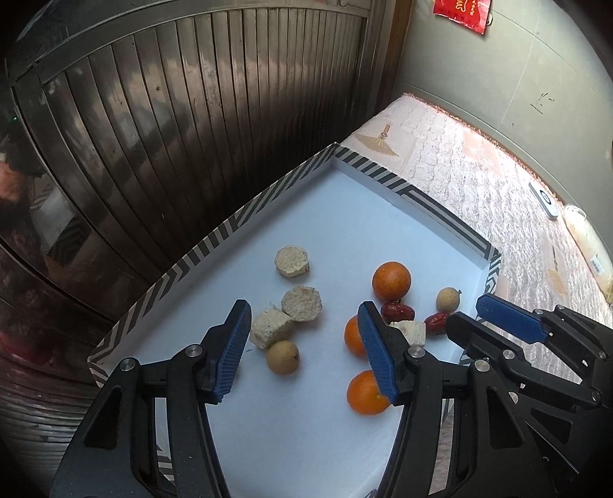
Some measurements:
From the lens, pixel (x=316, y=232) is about 22.6 centimetres away.
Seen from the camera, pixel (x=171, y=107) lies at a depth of 17.7 centimetres.
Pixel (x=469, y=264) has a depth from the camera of 21.5 centimetres.
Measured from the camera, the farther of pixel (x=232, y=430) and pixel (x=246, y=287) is pixel (x=246, y=287).
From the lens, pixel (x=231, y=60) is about 19.9 centimetres away.
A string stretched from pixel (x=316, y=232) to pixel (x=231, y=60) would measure 22.6 centimetres.
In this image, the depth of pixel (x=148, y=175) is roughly 20.0 centimetres.
